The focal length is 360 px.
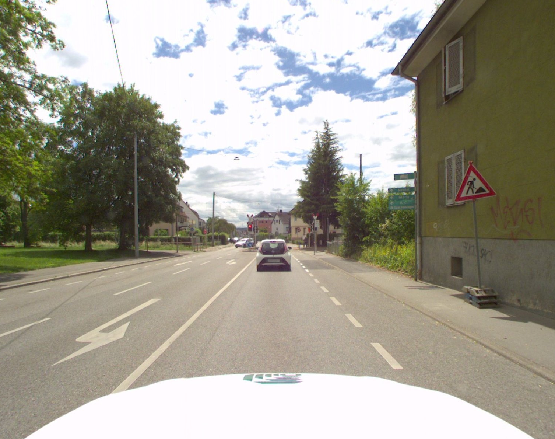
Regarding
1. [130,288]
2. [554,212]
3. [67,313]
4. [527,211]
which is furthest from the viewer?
[130,288]

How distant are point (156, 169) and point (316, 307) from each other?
2799cm

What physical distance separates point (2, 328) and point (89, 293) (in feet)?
13.7

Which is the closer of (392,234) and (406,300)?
(406,300)

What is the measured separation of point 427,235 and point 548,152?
5.14 meters

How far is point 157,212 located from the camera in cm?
3163

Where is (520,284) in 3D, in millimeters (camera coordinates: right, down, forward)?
(4664, 1236, 6978)

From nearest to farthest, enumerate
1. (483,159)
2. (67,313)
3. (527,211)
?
(527,211)
(67,313)
(483,159)

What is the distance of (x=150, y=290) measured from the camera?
10.6 meters

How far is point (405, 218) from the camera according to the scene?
59.5 feet

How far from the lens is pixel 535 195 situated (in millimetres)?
6626

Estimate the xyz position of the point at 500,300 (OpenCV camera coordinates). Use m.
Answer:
(4.63, 1.69, 7.53)

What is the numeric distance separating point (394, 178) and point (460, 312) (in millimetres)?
5693

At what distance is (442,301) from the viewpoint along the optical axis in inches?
316

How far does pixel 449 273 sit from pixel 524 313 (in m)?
3.25

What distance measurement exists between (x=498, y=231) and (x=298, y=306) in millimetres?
4493

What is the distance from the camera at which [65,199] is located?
28.3 metres

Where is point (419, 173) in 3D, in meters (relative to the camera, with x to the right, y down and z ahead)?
(4.52, -1.44, 11.69)

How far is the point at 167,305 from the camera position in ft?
26.2

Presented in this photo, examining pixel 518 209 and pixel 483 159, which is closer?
pixel 518 209

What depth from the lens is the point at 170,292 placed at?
1018 cm

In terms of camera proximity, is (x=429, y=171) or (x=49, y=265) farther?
(x=49, y=265)

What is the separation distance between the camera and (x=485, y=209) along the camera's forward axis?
8150mm
